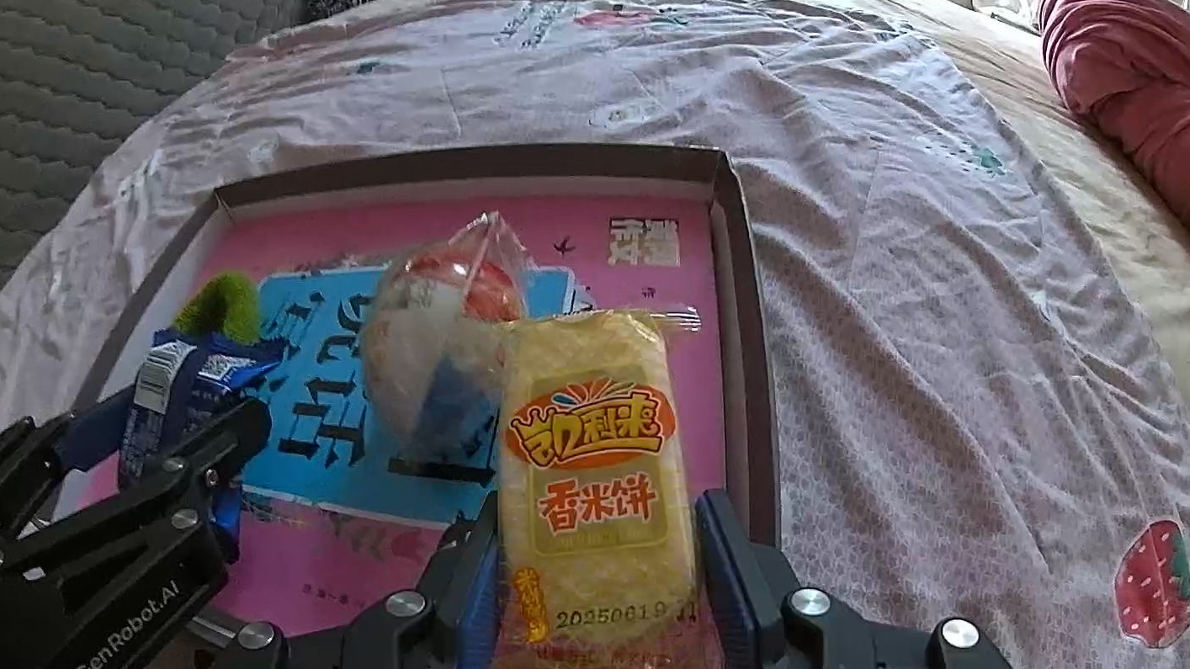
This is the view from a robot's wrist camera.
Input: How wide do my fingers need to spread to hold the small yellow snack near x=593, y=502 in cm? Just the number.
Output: 3.7
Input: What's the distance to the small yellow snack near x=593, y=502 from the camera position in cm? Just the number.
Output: 9.7
